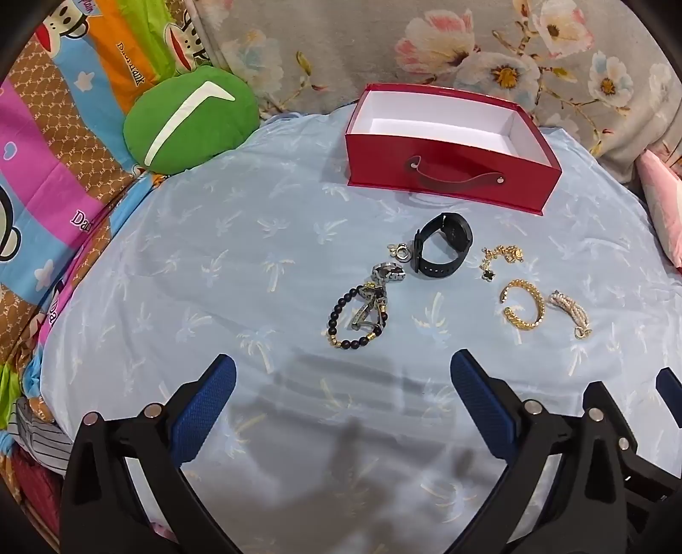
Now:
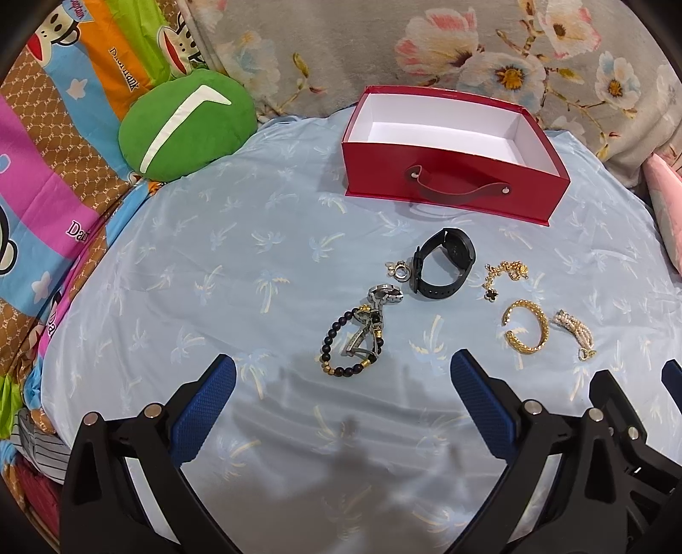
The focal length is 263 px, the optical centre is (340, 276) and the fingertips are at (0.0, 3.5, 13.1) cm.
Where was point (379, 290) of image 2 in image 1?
[382, 268]
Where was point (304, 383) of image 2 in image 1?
[310, 357]
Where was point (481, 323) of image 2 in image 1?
[479, 301]
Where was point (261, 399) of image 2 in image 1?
[268, 373]
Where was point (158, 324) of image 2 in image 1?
[163, 306]
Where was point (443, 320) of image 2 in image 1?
[443, 297]
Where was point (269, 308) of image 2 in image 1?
[276, 287]
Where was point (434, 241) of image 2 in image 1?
[434, 225]
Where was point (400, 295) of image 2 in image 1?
[402, 273]
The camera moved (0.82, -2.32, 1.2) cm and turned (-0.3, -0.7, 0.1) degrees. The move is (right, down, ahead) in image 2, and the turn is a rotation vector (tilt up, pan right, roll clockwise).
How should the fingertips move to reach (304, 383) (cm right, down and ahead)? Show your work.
Match in image 1: (310, 357)
Lens distortion: too large to triangulate
Depth: about 21.8 cm
Right of the camera: about -3.3 cm
Down from the camera: about 9.5 cm
Offset = (right, down, depth) - fingertips = (-3.3, 9.5, 21.8) - (0.0, 3.5, 13.1) = (-3.3, 6.0, 8.7) cm
Between the fingers? no
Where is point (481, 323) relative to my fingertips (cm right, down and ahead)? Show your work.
Match in image 1: (479, 301)
Lens distortion: too large to triangulate
Depth: about 23.5 cm
Right of the camera: about 14.1 cm
Down from the camera: about 4.7 cm
Offset = (right, down, depth) - fingertips = (14.1, 4.7, 23.5) - (0.0, 3.5, 13.1) = (14.1, 1.2, 10.4) cm
Between the fingers? no
